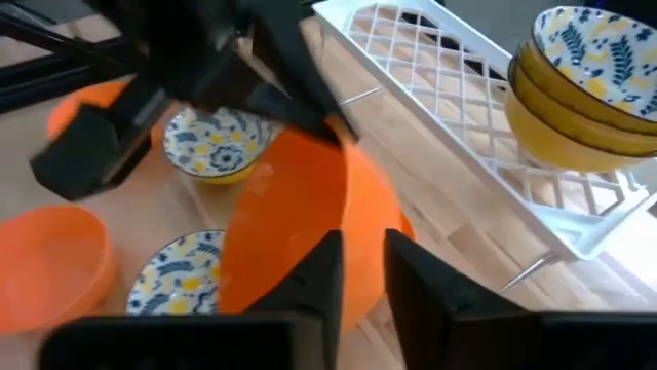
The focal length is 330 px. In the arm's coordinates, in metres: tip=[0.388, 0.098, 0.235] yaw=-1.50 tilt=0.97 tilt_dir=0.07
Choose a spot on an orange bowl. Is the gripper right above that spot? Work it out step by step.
Orange bowl: at (58, 262)
Where the gripper would land: (361, 275)
Offset right in the picture: about -0.296 m
Offset up in the picture: about 0.081 m
Picture right, in the arm's axes = (cos(yaw), sin(yaw)) = (cos(-1.50), sin(-1.50)) = (0.071, -0.997)
Picture up, in the arm's axes = (-sin(yaw), cos(yaw)) = (0.997, 0.071)
Move = offset right * picture right + offset up * picture up = -0.296 * (0.071, -0.997) + 0.081 * (0.997, 0.071) = (0.060, 0.301) m
Target = tip + move = (0.388, 0.098) + (0.060, 0.301) = (0.448, 0.399) m
Distance to move = sqrt(0.060^2 + 0.301^2) = 0.307 m
Lined up (within 0.02 m)? 0.307 >= 0.02, so no
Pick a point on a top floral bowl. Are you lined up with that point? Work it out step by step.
Top floral bowl: at (596, 45)
Where the gripper would land: (361, 275)
Offset right in the picture: about 0.191 m
Offset up in the picture: about 0.189 m
Picture right, in the arm's axes = (cos(yaw), sin(yaw)) = (cos(-1.50), sin(-1.50)) = (0.071, -0.997)
Picture up, in the arm's axes = (-sin(yaw), cos(yaw)) = (0.997, 0.071)
Move = offset right * picture right + offset up * picture up = 0.191 * (0.071, -0.997) + 0.189 * (0.997, 0.071) = (0.202, -0.177) m
Target = tip + move = (0.388, 0.098) + (0.202, -0.177) = (0.590, -0.079) m
Distance to move = sqrt(0.202^2 + (-0.177)^2) = 0.269 m
Lined up (within 0.02 m)? 0.269 >= 0.02, so no
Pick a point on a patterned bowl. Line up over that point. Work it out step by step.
Patterned bowl: at (216, 144)
Where the gripper would land: (361, 275)
Offset right in the picture: about -0.165 m
Offset up in the picture: about 0.242 m
Picture right, in the arm's axes = (cos(yaw), sin(yaw)) = (cos(-1.50), sin(-1.50)) = (0.071, -0.997)
Picture up, in the arm's axes = (-sin(yaw), cos(yaw)) = (0.997, 0.071)
Move = offset right * picture right + offset up * picture up = -0.165 * (0.071, -0.997) + 0.242 * (0.997, 0.071) = (0.230, 0.182) m
Target = tip + move = (0.388, 0.098) + (0.230, 0.182) = (0.618, 0.280) m
Distance to move = sqrt(0.230^2 + 0.182^2) = 0.293 m
Lined up to begin with (within 0.02 m)? 0.293 >= 0.02, so no
